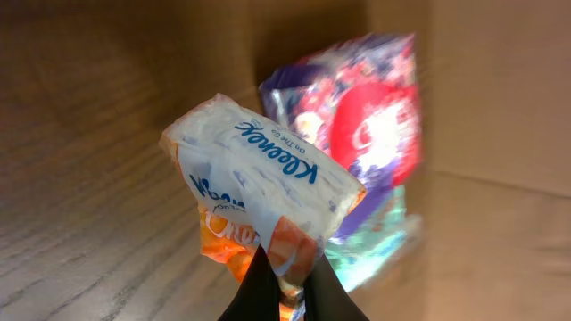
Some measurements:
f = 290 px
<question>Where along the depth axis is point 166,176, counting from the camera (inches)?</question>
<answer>6.7 inches</answer>
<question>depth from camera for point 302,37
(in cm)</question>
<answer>22.3 centimeters</answer>
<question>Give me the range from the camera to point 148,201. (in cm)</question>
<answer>16.5 centimeters</answer>
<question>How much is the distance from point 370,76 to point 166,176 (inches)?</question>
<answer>5.7 inches</answer>
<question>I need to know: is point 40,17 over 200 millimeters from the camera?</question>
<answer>no</answer>
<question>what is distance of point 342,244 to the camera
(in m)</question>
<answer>0.249 meters</answer>
